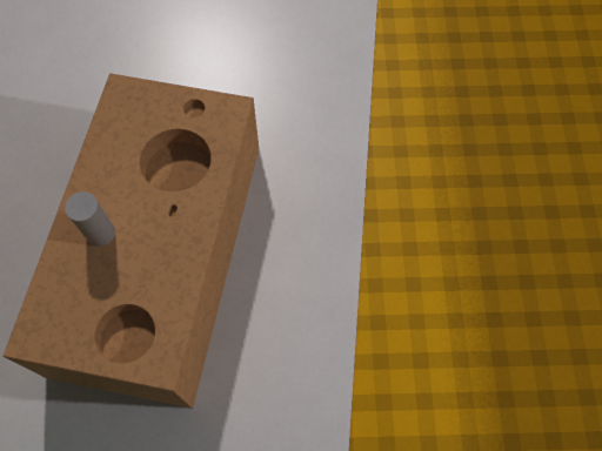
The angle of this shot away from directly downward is 23°.
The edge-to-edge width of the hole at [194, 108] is 13 mm.
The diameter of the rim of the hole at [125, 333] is 31 mm.
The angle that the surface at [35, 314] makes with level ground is 0°.
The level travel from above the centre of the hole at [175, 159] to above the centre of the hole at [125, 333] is 104 mm.
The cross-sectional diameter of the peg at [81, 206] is 16 mm.
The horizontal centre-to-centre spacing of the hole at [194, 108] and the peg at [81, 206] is 93 mm.
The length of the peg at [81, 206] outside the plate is 35 mm.
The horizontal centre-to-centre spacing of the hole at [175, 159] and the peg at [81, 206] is 59 mm.
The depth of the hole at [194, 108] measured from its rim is 5 mm.
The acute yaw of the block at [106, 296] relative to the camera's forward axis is 11°.
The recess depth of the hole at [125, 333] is 11 mm.
